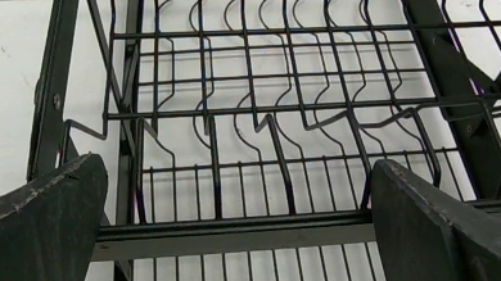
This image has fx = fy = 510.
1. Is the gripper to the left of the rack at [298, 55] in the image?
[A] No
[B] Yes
B
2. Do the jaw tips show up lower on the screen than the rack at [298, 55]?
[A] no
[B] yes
B
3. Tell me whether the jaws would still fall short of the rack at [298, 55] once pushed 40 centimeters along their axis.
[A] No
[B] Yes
A
